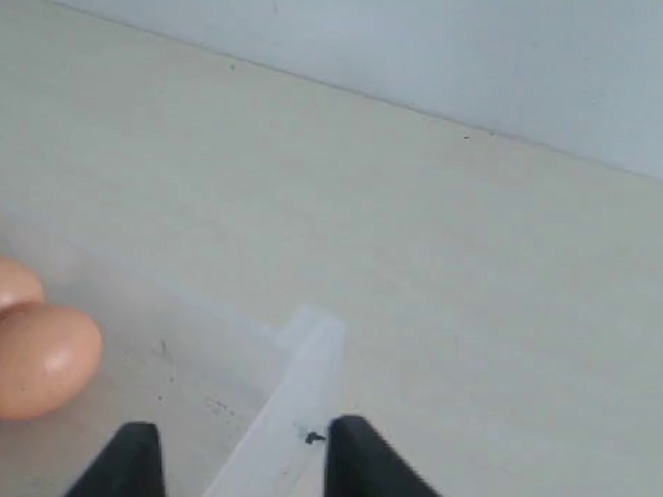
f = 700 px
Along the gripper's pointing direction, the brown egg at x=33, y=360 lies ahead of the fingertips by 14.7 cm.
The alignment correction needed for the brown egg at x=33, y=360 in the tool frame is 7.8 cm left and 5.5 cm down.
